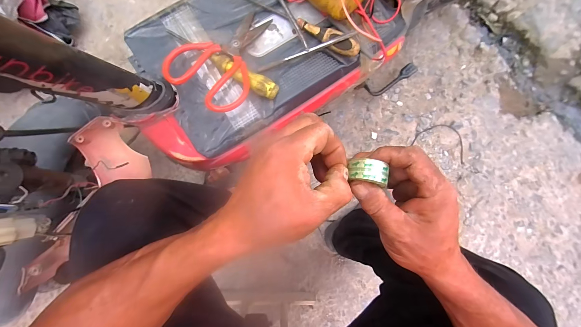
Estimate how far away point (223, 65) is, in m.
0.398
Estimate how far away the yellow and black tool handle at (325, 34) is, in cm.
42.7
